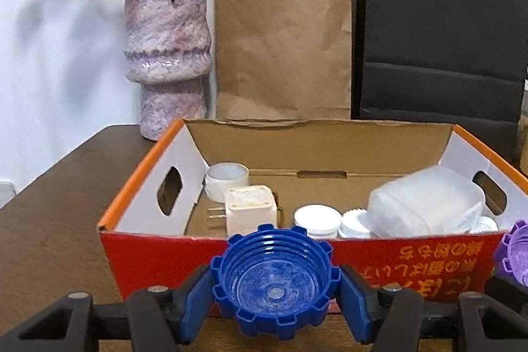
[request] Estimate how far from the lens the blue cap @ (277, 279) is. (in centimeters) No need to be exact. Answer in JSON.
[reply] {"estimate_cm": 15}
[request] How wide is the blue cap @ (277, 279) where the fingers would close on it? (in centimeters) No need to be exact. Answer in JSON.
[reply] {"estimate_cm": 5}
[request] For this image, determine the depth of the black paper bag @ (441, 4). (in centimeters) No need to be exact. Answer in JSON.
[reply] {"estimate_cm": 42}
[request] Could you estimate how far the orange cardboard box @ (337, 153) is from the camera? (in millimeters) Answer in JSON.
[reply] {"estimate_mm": 425}
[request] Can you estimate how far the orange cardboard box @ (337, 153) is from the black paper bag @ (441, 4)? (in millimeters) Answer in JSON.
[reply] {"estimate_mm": 256}
